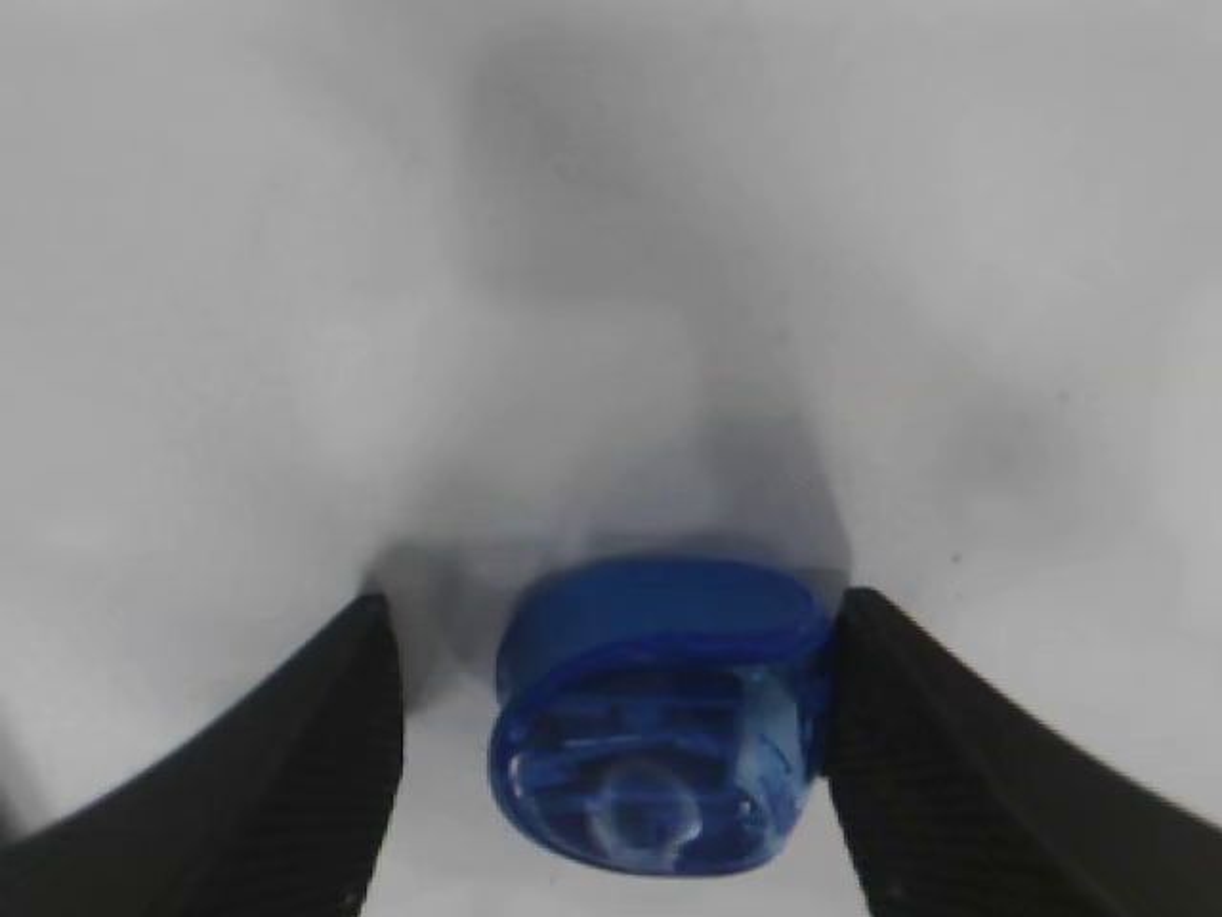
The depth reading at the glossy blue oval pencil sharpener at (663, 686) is four inches.
